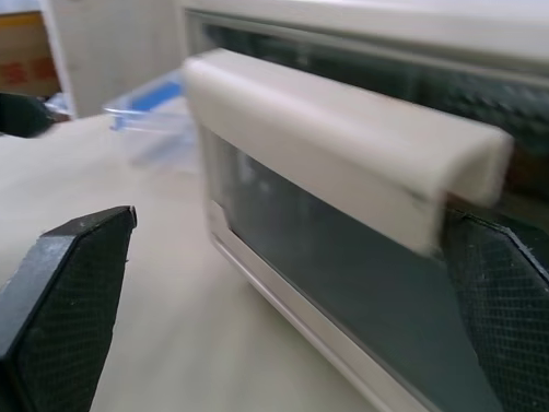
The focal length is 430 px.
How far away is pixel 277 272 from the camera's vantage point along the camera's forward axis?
23.3cm

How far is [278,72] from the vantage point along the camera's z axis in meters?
0.159

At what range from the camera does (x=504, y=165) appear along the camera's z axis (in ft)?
0.342

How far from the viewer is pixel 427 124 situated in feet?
0.345

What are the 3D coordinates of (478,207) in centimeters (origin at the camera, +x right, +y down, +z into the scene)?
(4.2, 0.0, 8.8)

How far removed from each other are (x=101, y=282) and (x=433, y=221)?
69 millimetres

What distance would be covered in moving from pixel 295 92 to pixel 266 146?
21 millimetres

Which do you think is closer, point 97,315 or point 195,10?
point 97,315

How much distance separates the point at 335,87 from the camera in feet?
0.453

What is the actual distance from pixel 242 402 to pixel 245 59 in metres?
0.175

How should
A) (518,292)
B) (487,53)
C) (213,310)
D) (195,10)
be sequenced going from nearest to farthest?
(518,292), (487,53), (195,10), (213,310)

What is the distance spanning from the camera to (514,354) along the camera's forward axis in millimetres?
72

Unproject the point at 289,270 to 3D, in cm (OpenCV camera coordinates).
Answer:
(0.8, 3.4, 22.7)

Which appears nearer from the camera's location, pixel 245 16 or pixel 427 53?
pixel 427 53

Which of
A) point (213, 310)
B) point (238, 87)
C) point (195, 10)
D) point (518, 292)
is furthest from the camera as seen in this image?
point (213, 310)

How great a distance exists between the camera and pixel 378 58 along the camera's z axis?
13.3cm

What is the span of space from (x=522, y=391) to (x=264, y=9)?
149 millimetres

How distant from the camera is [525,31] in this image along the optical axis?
0.094 meters

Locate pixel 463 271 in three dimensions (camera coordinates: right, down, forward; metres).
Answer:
(0.038, 0.013, 0.087)

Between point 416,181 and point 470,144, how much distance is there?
15 mm

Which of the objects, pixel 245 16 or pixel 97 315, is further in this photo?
pixel 245 16

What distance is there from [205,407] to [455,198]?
19.1cm

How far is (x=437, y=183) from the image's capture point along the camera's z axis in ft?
0.294
